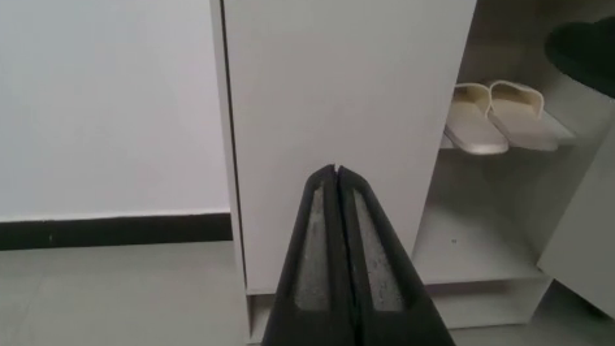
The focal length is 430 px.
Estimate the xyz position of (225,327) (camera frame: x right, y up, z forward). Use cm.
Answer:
(-13.0, -24.2, 65.4)

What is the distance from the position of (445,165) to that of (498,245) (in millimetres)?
181

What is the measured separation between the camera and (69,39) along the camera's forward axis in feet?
1.901

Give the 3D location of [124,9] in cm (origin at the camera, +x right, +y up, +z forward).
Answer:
(-24.1, 21.3, 56.7)

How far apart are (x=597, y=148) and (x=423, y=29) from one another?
11.73 inches

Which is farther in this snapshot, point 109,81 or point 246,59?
point 109,81

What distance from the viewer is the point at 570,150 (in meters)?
0.561

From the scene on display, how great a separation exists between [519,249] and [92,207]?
699 millimetres

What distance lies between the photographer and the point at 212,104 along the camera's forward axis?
653mm

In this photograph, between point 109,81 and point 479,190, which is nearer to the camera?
point 109,81

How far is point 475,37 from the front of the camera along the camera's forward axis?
64.5cm

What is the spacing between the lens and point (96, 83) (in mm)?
616

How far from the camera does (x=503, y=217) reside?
2.289 feet

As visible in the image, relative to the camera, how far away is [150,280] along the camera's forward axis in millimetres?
714

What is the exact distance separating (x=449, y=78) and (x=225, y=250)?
1.695 feet

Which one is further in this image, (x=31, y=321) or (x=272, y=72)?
(x=31, y=321)

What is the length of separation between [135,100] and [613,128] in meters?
0.616

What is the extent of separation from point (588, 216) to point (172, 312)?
607 millimetres

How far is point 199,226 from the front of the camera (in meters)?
0.765

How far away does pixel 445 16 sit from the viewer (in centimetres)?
37.5

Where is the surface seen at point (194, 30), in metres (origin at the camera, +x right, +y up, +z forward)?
(-0.156, 0.193, 0.591)

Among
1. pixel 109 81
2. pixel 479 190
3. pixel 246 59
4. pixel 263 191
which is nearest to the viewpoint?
pixel 246 59

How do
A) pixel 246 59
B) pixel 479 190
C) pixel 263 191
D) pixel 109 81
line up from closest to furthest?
1. pixel 246 59
2. pixel 263 191
3. pixel 109 81
4. pixel 479 190
